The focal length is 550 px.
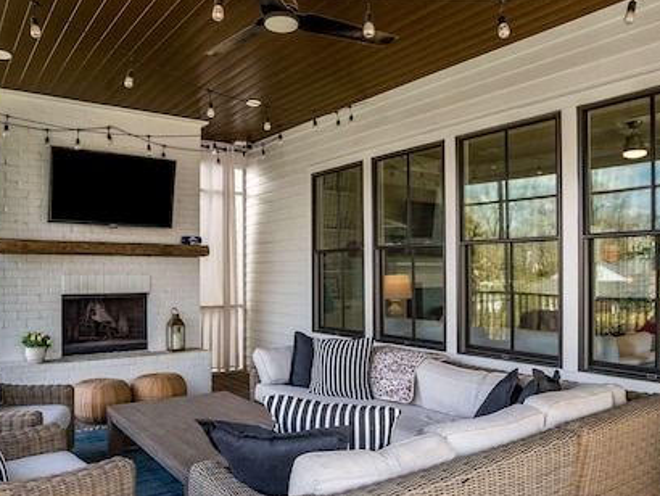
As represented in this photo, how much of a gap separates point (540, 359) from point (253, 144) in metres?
5.17

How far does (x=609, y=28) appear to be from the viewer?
13.2 ft

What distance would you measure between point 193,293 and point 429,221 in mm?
3161

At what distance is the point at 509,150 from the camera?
4.73 meters

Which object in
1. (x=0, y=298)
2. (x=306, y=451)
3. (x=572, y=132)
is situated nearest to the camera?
(x=306, y=451)

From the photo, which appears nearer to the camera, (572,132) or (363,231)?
(572,132)

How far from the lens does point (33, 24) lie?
11.8ft

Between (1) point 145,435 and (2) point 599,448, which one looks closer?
(2) point 599,448

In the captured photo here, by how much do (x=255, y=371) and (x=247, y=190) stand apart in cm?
350

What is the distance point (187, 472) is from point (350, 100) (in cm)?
442

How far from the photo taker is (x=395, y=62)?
197 inches

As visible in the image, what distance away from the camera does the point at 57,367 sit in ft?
18.6

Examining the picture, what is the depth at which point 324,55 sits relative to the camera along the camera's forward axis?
4829mm

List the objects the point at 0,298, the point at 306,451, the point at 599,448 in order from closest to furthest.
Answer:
the point at 306,451 < the point at 599,448 < the point at 0,298

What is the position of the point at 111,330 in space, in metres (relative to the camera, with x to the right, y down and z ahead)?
(-2.58, 0.98, 6.39)

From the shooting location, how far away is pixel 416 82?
5500mm

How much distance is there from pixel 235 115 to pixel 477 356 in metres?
3.94

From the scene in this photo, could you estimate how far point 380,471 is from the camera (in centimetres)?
205

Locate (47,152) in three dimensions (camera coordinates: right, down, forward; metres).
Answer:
(-3.11, -1.05, 6.02)

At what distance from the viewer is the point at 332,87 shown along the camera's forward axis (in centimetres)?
568

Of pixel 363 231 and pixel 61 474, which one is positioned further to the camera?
pixel 363 231

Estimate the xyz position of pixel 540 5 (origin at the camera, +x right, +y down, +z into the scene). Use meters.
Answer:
(1.45, -1.66, 3.96)

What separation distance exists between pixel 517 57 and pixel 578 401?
2904 mm
